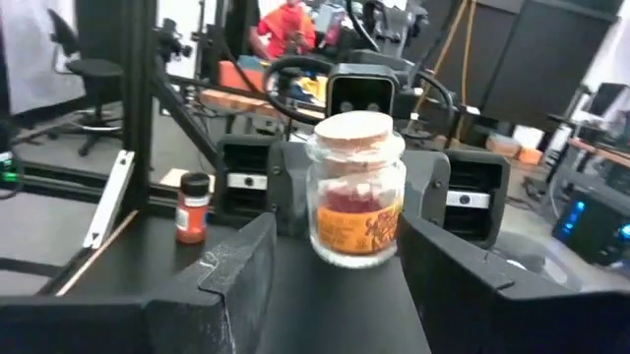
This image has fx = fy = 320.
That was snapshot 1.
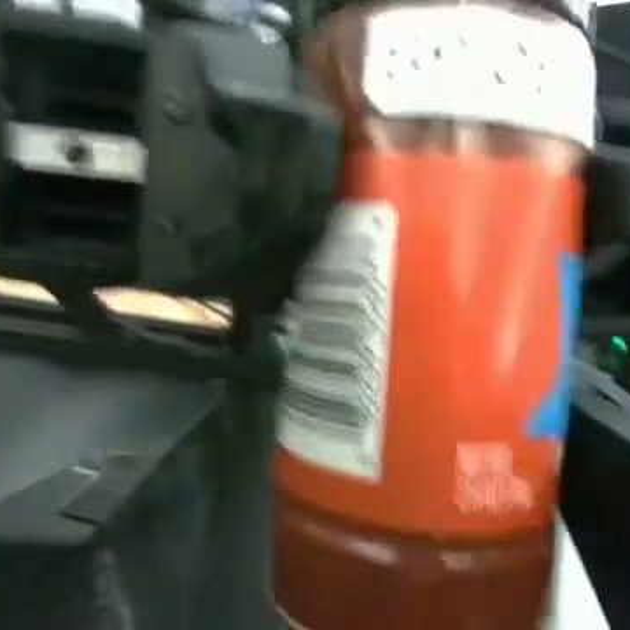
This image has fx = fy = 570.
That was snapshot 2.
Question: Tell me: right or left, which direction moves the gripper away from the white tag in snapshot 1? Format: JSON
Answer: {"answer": "right"}

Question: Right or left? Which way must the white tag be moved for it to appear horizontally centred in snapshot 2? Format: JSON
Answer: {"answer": "left"}

